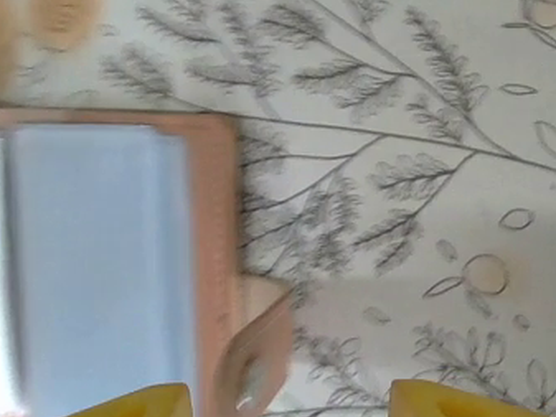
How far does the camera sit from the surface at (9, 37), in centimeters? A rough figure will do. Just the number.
20
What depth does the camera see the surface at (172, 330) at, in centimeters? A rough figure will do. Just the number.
18
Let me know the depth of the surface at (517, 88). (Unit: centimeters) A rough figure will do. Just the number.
13
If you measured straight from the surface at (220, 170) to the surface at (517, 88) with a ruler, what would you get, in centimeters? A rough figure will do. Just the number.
7
